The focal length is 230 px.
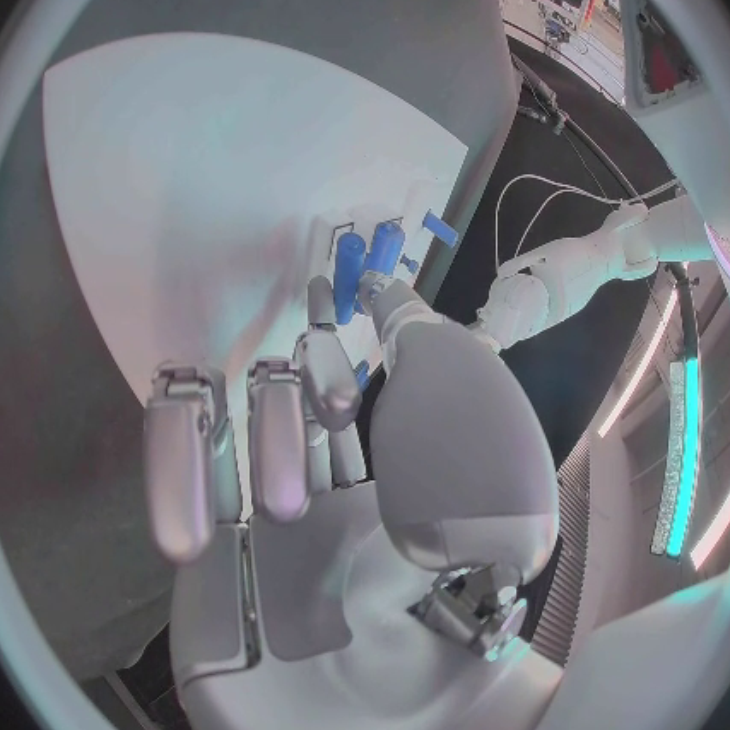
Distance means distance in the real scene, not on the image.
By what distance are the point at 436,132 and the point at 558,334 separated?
3.149 ft

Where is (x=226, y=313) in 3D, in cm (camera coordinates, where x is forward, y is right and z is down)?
(9.9, -6.7, -1.9)

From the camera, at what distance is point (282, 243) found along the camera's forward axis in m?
0.106

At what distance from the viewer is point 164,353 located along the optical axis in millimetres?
78

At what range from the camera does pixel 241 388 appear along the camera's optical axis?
139mm

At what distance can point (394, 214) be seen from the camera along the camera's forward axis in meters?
0.183

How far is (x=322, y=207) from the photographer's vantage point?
0.114 m

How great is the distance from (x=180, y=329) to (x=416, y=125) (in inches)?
7.34

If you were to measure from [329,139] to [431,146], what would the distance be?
0.439 ft

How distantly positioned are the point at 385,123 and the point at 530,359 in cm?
103.1

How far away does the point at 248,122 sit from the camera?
0.058 m

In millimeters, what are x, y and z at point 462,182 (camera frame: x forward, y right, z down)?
(309, 160, -238)

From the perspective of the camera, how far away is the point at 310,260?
0.431ft

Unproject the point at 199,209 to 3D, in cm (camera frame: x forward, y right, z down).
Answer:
(6.2, -6.0, -4.4)

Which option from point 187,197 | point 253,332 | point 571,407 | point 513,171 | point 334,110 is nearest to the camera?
point 187,197

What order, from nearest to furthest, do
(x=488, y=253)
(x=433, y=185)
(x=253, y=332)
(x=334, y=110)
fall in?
(x=334, y=110) → (x=253, y=332) → (x=433, y=185) → (x=488, y=253)

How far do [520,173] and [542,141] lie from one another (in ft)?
0.366

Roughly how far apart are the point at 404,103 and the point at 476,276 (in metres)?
0.687

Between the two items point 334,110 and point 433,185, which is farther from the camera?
point 433,185

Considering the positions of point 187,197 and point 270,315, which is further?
point 270,315

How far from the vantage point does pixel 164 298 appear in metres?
0.067

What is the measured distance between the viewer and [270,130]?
67 millimetres

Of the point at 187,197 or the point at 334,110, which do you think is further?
the point at 334,110
